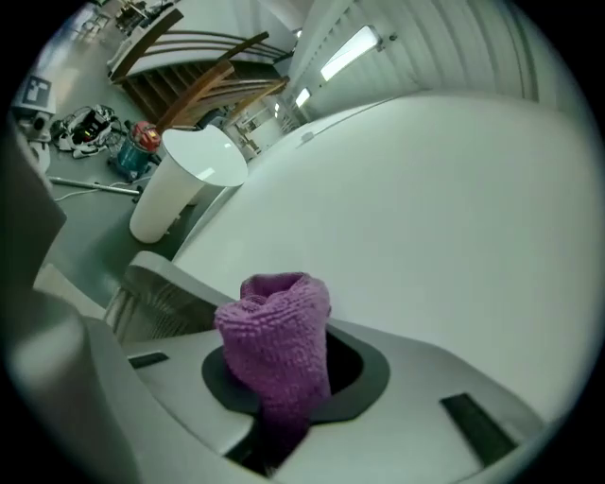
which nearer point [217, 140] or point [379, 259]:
point [379, 259]
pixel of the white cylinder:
[184, 184]
